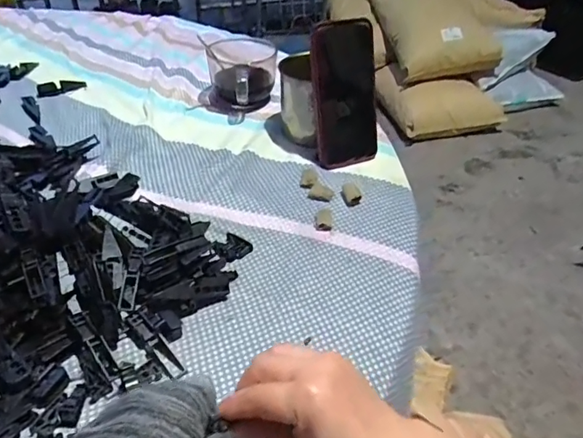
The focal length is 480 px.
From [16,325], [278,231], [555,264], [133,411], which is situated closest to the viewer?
[133,411]

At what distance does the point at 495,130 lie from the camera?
2.350 m

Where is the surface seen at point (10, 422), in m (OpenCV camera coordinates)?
(-0.184, 0.133, 0.316)

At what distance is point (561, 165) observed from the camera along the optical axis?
219.2 centimetres

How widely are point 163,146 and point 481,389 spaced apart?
103.3 centimetres

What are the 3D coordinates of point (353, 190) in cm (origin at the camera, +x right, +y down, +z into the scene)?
(6.8, -3.1, 52.6)

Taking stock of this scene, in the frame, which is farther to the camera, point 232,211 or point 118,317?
point 232,211

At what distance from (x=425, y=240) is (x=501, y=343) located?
0.500 m

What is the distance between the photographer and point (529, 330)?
4.587ft

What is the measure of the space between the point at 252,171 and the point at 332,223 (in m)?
0.131

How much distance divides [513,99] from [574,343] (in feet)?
4.763

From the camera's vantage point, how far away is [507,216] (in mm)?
1755

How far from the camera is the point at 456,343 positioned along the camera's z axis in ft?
4.546

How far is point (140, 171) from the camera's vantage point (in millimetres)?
546

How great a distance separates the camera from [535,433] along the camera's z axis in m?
1.117

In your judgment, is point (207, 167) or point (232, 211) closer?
point (232, 211)

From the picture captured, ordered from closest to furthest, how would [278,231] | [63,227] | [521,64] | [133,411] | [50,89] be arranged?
[133,411], [63,227], [278,231], [50,89], [521,64]

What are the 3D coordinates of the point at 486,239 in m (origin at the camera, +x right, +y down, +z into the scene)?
(0.671, 0.071, 1.659)

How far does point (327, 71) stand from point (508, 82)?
2.260 m

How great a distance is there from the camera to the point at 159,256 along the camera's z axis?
16.30 inches

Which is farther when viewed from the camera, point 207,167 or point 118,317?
point 207,167

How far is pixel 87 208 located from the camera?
0.447 m

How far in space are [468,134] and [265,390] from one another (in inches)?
87.73
